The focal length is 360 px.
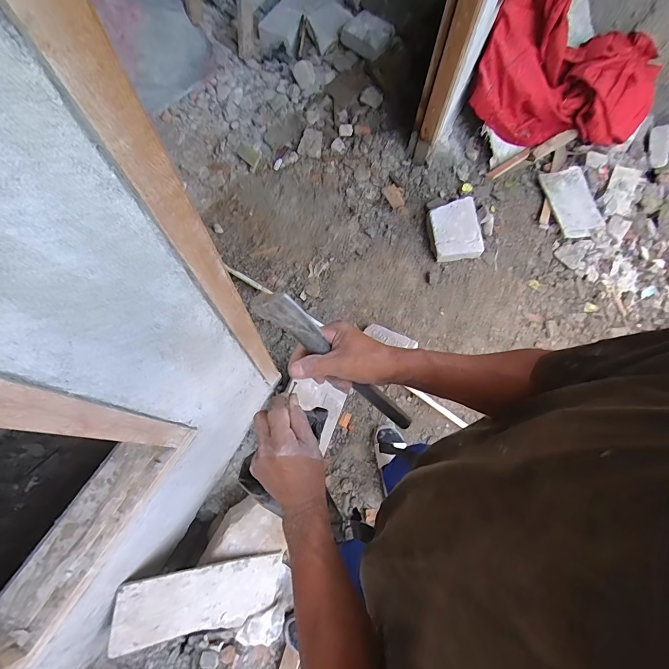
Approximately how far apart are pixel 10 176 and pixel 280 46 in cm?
205.6

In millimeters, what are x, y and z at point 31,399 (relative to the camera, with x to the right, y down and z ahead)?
(-293, 63, 348)

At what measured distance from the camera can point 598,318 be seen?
1.520 metres

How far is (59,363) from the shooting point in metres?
0.357

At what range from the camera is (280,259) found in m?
1.425

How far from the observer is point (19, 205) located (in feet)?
0.838

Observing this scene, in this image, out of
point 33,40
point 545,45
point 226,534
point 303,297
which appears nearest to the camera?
point 33,40

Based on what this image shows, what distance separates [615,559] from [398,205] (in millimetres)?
1530

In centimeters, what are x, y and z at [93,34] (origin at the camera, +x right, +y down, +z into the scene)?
(-16.0, -20.0, 24.1)

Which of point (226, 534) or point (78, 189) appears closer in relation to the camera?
point (78, 189)

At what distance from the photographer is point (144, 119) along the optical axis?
0.996 ft

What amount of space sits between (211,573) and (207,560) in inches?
1.43

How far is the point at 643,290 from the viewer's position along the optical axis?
5.188 ft

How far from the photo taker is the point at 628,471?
195mm

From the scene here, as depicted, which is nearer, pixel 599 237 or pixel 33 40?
pixel 33 40

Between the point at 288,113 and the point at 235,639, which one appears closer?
the point at 235,639

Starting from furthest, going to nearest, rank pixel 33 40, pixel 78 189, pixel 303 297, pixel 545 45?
pixel 545 45, pixel 303 297, pixel 78 189, pixel 33 40

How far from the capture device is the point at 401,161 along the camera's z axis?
1609 millimetres

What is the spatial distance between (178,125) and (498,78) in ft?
4.535

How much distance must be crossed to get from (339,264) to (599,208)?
3.687 ft

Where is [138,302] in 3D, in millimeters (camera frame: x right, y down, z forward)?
(-224, -36, 412)

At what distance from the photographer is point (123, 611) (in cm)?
83.6

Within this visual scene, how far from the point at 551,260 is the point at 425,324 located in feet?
2.090
